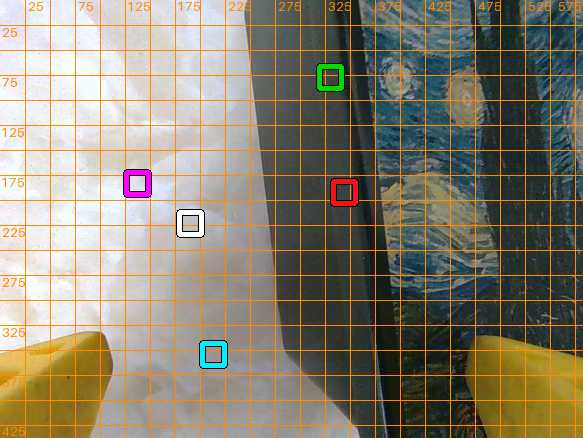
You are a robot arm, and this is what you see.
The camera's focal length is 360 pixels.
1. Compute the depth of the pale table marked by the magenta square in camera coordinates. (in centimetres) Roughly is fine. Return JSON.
{"estimate_cm": 15}
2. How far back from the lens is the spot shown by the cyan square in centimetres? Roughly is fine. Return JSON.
{"estimate_cm": 16}
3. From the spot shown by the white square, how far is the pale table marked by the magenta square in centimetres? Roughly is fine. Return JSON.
{"estimate_cm": 3}
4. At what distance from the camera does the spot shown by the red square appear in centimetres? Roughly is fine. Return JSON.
{"estimate_cm": 8}
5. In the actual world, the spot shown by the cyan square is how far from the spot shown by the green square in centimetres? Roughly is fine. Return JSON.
{"estimate_cm": 12}
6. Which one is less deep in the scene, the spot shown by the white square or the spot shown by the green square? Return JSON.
{"estimate": "spot shown by the green square"}
